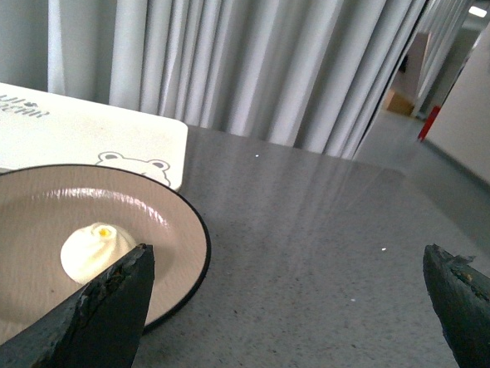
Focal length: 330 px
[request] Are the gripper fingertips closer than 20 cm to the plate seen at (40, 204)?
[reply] No.
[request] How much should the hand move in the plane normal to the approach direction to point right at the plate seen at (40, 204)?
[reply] Left by 21.5 cm, down by 10.8 cm.
